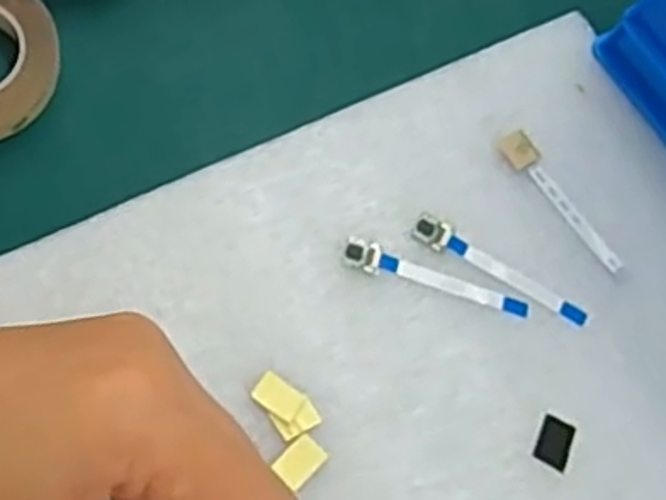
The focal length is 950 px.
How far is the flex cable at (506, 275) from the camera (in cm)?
30.4
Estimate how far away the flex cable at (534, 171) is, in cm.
31.7
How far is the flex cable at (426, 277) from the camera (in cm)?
30.1
